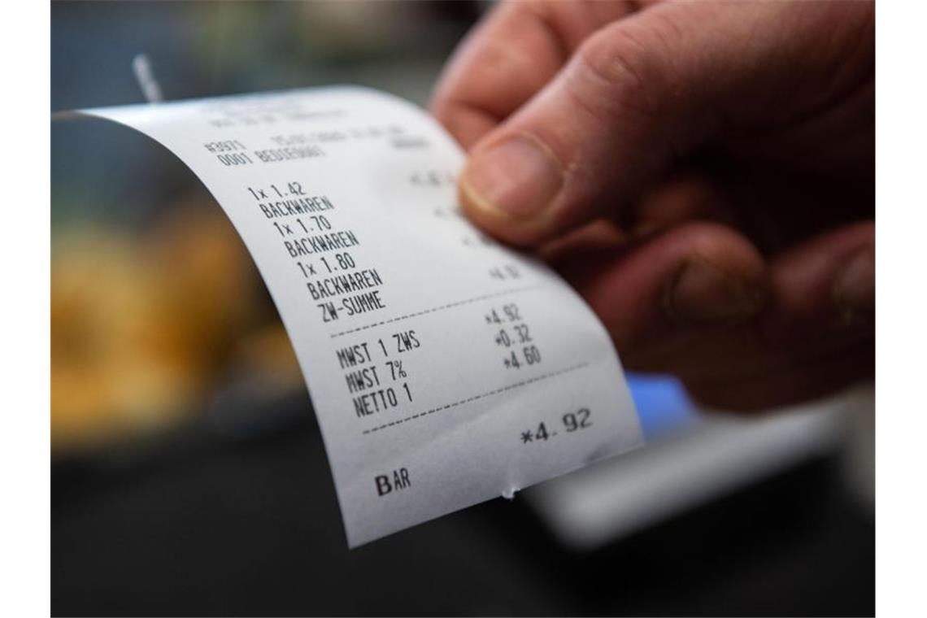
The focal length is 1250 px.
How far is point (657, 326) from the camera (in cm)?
31.2
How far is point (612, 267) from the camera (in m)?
0.304
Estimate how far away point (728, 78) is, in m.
0.267
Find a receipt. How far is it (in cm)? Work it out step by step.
Pixel: (403, 305)
Edges: (232, 97), (547, 476)
Apparent span = √((547 − 232)² + (476 − 97)²) = 493 px
Physical span ≈ 9.3 cm
Distance = focal length × physical span / apparent span = 1250 × 9.3 / 493 = 23.6 cm
